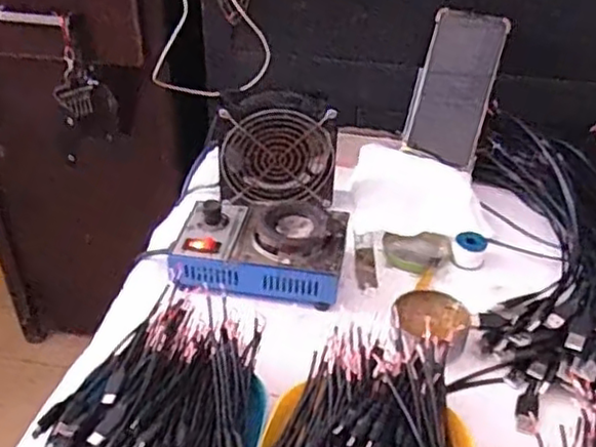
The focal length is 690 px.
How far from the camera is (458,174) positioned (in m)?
0.731

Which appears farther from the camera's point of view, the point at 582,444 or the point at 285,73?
the point at 285,73

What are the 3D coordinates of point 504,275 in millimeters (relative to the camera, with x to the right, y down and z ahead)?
(190, 48, 638)

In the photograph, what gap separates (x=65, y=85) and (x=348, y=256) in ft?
1.469

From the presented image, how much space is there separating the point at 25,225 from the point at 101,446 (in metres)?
0.761

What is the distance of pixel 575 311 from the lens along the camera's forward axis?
0.565m

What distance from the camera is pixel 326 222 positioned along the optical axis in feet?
1.983

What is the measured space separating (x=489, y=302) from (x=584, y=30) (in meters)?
0.354

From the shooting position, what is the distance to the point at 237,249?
60.2 cm

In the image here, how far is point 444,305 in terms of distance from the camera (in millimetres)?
578

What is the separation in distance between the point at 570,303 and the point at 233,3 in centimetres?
49.5

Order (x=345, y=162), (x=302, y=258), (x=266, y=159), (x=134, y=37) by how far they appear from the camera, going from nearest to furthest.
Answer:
(x=302, y=258), (x=266, y=159), (x=345, y=162), (x=134, y=37)

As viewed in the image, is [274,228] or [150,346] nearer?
[150,346]

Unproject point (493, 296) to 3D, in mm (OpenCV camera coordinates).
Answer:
(173, 65, 614)

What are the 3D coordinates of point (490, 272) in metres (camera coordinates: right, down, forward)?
(0.179, 0.045, 0.642)

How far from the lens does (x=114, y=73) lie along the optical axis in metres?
0.875

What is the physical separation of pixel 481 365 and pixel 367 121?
39.4 cm

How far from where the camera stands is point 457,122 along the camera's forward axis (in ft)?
2.480

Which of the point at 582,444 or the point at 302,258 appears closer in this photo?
the point at 582,444

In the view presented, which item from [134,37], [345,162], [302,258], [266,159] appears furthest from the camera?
[134,37]

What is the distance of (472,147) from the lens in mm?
751

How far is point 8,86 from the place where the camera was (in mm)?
965

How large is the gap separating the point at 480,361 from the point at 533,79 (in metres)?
0.375
